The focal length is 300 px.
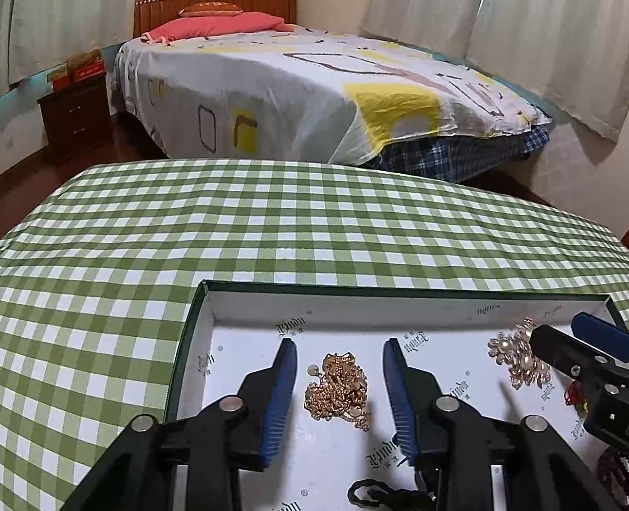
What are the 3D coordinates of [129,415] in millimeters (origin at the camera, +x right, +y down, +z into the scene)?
(-105, 85, 125)

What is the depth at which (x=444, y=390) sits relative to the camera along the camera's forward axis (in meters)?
0.15

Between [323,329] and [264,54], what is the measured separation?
0.58m

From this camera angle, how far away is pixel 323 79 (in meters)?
0.37

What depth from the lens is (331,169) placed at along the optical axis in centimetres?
35.9

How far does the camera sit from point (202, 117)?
0.63 meters

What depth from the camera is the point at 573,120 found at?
0.98 meters

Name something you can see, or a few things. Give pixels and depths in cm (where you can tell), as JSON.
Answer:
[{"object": "shallow white box", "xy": [263, 311], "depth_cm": 16.8}, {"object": "black cord", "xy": [389, 495]}, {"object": "bed", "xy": [321, 81], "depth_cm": 36.7}, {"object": "gold chain necklace", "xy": [338, 392]}]

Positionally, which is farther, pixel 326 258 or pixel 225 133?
pixel 225 133

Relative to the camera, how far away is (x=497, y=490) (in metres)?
0.11

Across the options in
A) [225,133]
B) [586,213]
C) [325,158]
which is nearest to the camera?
[325,158]

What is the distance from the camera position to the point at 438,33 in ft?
4.12

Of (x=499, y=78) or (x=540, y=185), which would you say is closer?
(x=499, y=78)

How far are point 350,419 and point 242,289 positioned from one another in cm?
8.9

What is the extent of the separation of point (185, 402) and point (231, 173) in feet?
0.89

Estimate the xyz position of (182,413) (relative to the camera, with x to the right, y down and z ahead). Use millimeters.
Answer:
(-61, 69, 112)

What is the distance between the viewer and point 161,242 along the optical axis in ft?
0.77

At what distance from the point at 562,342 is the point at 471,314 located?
71 millimetres
